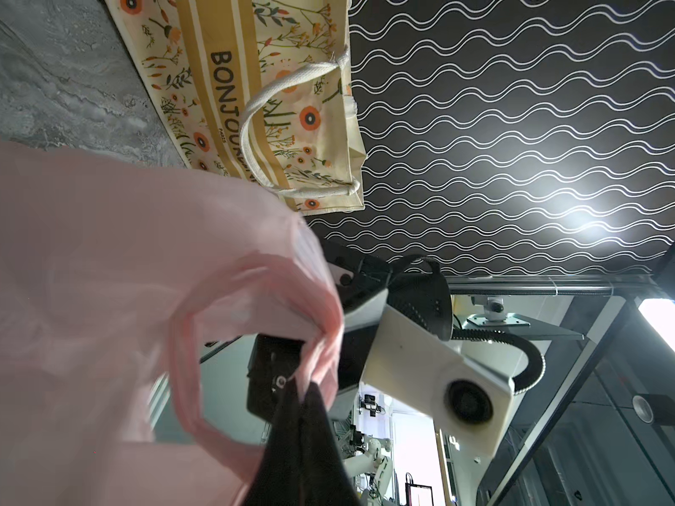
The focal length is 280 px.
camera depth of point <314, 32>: 13.3 inches
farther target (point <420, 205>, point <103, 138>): point <420, 205>
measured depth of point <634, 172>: 23.6 inches
